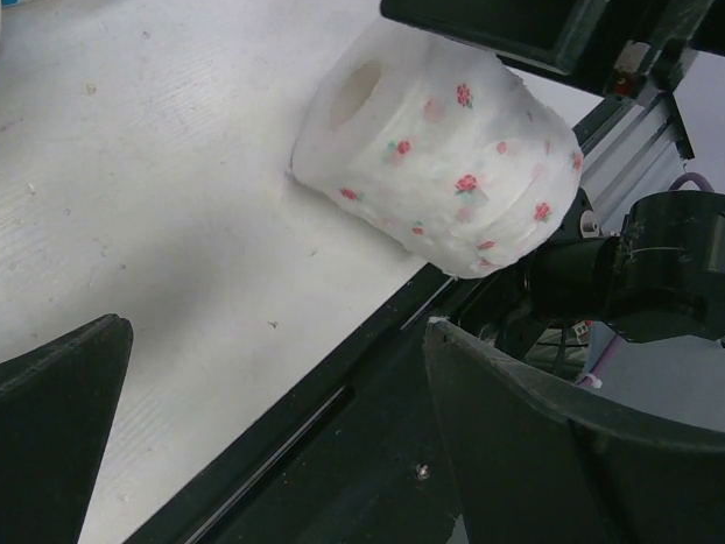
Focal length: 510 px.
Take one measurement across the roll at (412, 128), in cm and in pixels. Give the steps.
Actual size ≈ 14.3 cm
Edges: (328, 75), (560, 221)
Apparent size = √((560 - 328)² + (221 - 75)²) = 274 px
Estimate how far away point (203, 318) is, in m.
0.27
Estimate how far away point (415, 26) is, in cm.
18.8
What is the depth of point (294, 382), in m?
0.30
